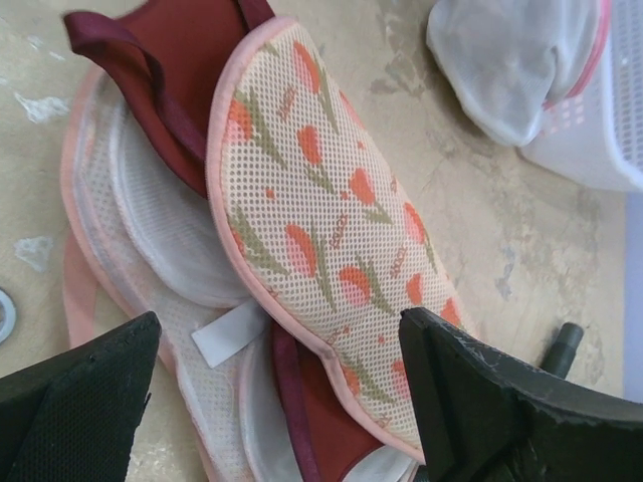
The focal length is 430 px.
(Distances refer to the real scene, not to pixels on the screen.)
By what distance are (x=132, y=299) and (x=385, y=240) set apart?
15.0cm

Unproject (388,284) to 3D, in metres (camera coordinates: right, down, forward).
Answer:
(0.042, 0.027, 0.272)

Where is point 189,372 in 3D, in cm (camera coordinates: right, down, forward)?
(-7.0, 6.9, 22.3)

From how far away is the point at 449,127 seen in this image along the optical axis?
0.41m

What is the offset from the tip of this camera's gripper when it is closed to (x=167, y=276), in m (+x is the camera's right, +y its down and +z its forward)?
(-0.063, -0.009, 0.059)

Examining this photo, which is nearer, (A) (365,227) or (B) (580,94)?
(A) (365,227)

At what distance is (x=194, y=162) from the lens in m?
0.21

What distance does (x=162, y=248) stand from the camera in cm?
20.9

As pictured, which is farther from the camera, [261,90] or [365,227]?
[365,227]

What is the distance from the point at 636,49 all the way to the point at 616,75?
0.04 meters

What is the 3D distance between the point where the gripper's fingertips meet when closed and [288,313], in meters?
0.07

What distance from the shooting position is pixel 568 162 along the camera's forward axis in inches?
18.13

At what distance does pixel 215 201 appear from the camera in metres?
0.20

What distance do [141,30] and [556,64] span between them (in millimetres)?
308

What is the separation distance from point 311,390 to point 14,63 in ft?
0.73

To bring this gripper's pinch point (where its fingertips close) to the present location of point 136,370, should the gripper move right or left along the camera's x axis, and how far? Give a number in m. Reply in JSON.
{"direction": "left", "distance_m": 0.043}

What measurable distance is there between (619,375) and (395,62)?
1.906 ft

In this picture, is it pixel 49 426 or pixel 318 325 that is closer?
pixel 49 426

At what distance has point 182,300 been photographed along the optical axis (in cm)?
22.1

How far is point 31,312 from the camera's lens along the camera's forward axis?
0.19 metres

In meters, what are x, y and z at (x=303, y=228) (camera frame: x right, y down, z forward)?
(-0.010, -0.007, 0.228)

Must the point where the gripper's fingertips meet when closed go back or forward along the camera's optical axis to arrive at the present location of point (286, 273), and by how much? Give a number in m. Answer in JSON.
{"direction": "forward", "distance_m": 0.067}

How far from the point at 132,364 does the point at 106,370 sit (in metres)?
0.01

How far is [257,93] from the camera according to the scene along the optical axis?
21.1 centimetres

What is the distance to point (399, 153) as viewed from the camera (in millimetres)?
366

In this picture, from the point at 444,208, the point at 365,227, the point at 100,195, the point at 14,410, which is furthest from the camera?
the point at 444,208

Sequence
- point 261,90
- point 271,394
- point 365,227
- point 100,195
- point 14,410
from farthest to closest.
point 365,227 → point 271,394 → point 261,90 → point 100,195 → point 14,410
